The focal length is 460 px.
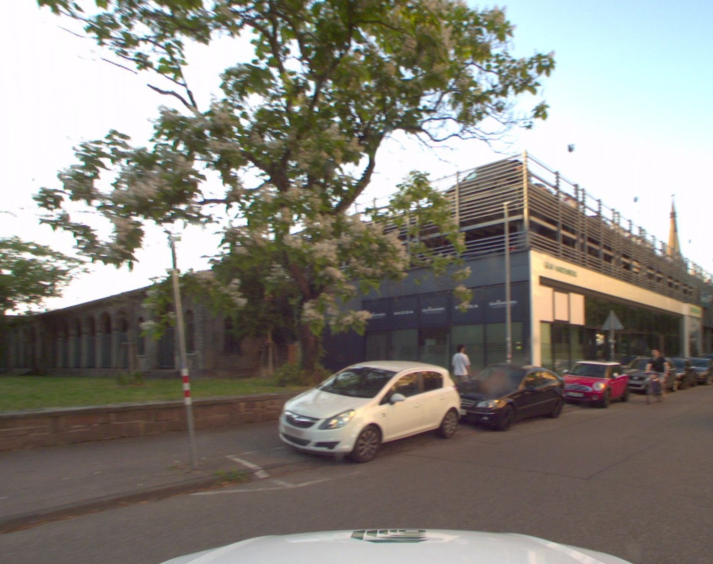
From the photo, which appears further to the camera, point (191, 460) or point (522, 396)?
point (522, 396)

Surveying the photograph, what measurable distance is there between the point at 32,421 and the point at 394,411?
232 inches

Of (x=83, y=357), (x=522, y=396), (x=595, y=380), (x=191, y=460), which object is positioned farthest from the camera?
(x=83, y=357)

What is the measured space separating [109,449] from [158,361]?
76.0 feet

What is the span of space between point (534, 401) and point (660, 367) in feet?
24.5

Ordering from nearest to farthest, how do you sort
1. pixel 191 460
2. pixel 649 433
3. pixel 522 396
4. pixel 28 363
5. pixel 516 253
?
pixel 191 460
pixel 649 433
pixel 522 396
pixel 516 253
pixel 28 363

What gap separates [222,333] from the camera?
25.7m

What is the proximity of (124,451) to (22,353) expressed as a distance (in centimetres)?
5286

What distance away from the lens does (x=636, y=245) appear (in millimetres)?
29042

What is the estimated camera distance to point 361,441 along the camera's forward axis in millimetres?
7040

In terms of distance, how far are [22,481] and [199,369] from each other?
19.7 m

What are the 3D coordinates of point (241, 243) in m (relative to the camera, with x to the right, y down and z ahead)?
(-1.72, -0.54, 7.26)

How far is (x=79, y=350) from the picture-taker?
38.1 metres

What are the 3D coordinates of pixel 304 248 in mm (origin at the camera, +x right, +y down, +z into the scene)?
(-806, -497, 7503)

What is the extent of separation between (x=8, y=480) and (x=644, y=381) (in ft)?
65.8

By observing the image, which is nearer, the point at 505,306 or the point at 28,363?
the point at 505,306

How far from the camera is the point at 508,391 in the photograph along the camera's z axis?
10.2m

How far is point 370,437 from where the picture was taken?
7.10m

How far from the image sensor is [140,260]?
6.48 meters

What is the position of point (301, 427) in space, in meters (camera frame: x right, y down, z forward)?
(-0.86, 2.24, 6.95)

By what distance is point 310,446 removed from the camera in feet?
22.4

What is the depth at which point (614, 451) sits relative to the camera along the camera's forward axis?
6.88m

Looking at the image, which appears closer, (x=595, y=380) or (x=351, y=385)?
(x=351, y=385)
